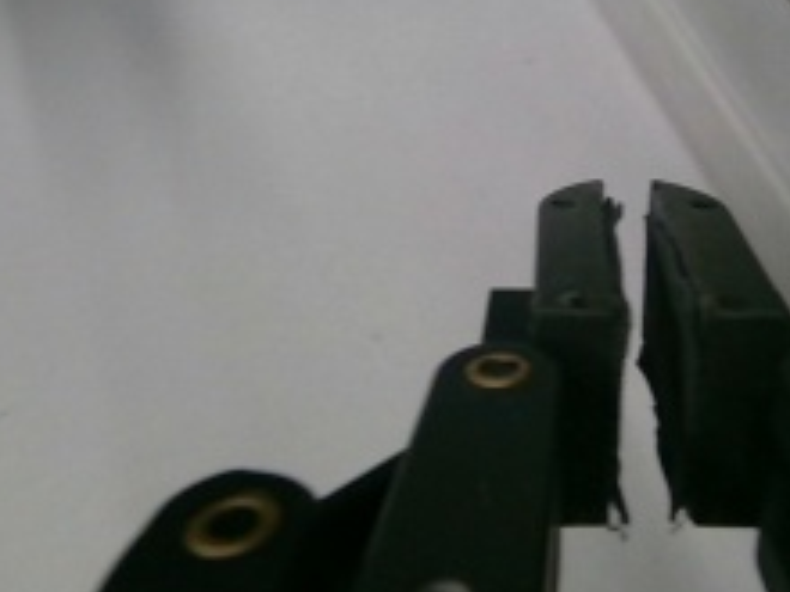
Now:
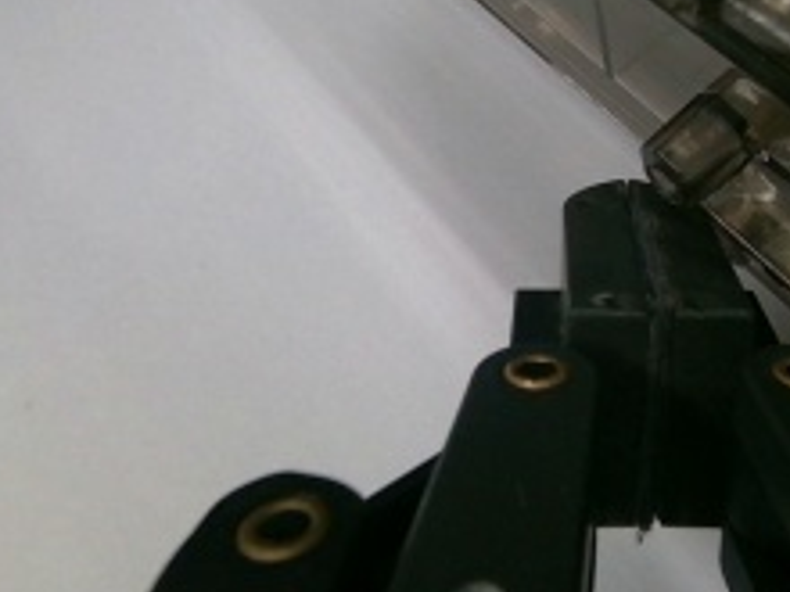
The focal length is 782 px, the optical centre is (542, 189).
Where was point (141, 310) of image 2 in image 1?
[630, 1]
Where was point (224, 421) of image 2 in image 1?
[710, 104]
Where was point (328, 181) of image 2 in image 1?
out of view
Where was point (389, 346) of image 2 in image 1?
out of view
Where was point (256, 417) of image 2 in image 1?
[742, 108]
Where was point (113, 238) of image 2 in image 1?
out of view
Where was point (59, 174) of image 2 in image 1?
out of view
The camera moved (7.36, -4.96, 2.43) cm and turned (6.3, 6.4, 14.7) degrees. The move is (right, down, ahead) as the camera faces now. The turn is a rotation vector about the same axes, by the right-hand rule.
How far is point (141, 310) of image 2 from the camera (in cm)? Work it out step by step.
Same point in image 1: (630, 1)
Lens distortion: small
With the camera's turn undone = (630, 1) rotated by (-6.3, -6.4, -14.7) degrees = (504, 85)
Parallax in x = 504 - 141 = 363 px
Pixels from centre = 504 - 542 = -38 px
Depth = (focal length * move right - pixels from centre * move ahead) / parallax = (782 * 7.36 - (-38) * 2.43) / 363 = (5755.52 - (-92.34)) / 363 = 5847.86 / 363 = 16.1 cm
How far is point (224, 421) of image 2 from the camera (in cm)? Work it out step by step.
Same point in image 1: (710, 104)
Lens distortion: small
With the camera's turn undone = (710, 104) rotated by (-6.3, -6.4, -14.7) degrees = (605, 162)
Parallax in x = 605 - 224 = 381 px
Pixels from centre = 605 - 542 = 63 px
Depth = (focal length * move right - pixels from centre * move ahead) / parallax = (782 * 7.36 - 63 * 2.43) / 381 = (5755.52 - 153.09) / 381 = 5602.43 / 381 = 14.7 cm
